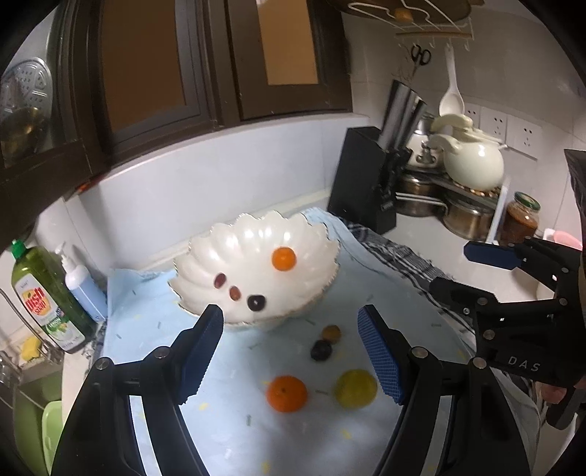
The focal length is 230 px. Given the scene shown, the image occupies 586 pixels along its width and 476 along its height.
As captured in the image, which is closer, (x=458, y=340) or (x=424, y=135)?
(x=458, y=340)

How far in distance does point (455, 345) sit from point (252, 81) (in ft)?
2.039

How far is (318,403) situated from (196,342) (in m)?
0.205

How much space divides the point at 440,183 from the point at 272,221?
0.389 metres

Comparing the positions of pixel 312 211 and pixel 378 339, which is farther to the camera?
pixel 312 211

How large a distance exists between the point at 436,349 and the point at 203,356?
29.3 centimetres

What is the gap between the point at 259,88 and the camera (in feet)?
1.365

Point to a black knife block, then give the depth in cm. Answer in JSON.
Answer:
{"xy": [360, 183], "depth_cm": 43.0}

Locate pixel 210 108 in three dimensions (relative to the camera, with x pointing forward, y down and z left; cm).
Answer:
(43.2, -33.2, 18.8)

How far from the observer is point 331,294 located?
347mm

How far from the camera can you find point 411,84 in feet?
1.373

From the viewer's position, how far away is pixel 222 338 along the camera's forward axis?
301 mm

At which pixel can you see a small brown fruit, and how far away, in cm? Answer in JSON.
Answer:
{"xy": [331, 333], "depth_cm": 27.5}

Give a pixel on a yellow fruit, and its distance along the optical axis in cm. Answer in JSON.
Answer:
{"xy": [355, 388], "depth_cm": 19.2}

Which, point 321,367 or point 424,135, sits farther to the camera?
point 424,135

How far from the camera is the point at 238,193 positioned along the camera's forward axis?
1.497ft

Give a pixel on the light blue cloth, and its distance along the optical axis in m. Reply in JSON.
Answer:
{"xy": [153, 330], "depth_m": 0.316}

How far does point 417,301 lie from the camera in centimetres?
29.7

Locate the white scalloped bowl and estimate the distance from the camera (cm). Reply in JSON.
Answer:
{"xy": [234, 238], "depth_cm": 45.1}

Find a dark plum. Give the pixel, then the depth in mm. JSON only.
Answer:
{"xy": [321, 350], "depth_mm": 257}

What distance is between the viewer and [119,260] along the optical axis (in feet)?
1.205

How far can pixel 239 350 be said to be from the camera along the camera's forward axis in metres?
0.283

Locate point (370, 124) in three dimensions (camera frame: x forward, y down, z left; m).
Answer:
(0.552, -0.360, -0.233)
